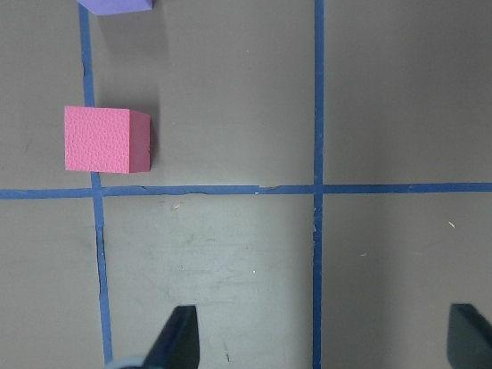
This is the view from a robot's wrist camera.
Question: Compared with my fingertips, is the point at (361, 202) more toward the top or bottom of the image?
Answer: top

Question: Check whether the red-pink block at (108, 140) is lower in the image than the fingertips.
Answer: no

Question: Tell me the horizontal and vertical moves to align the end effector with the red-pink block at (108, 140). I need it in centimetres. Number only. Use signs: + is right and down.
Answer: -18.7, -5.7

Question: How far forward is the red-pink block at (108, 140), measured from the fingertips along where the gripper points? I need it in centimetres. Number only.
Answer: 23.8

